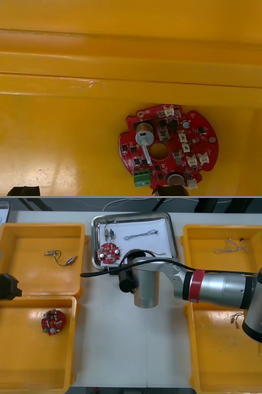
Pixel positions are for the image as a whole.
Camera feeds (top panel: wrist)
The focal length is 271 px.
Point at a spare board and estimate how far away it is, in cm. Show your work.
Pixel: (167, 147)
Opposite edges: (119, 147), (218, 147)
Size in pixels = 218 - 119 = 99 px
True size: about 9.1 cm
Distance from the camera = focal length * true size / size in pixels = 271 * 9.1 / 99 = 24.9 cm
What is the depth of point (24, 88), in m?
0.183
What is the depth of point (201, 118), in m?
0.243
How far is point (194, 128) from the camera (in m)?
0.244
